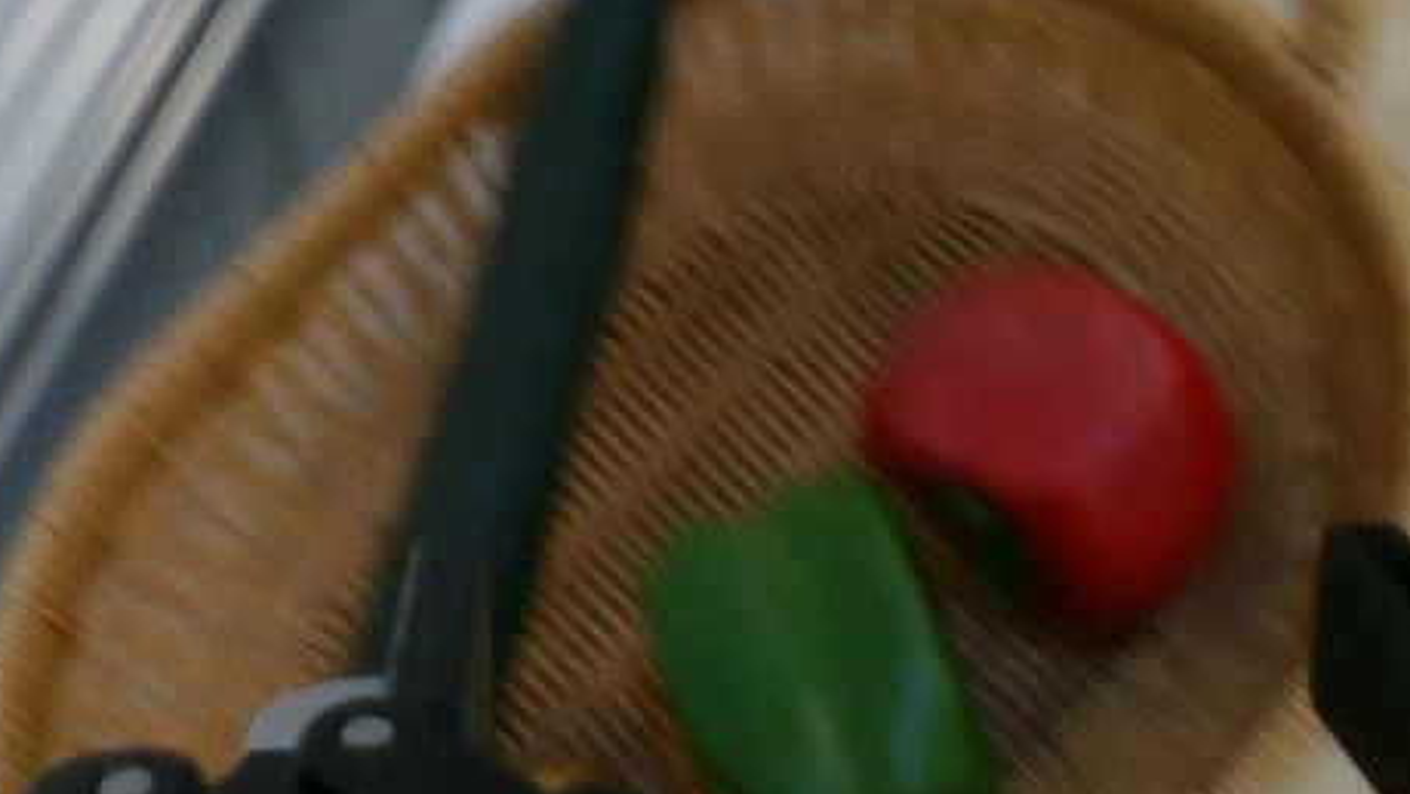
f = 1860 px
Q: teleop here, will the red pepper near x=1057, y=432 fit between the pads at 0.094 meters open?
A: Yes.
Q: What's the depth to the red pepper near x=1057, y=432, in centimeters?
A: Roughly 42.0 centimeters.
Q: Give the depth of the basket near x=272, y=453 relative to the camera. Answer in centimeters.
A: Approximately 51.0 centimeters.
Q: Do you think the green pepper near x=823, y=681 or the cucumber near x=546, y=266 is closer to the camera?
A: The green pepper is closer to the camera.
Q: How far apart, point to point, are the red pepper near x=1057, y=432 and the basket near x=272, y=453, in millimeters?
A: ~211 millimeters
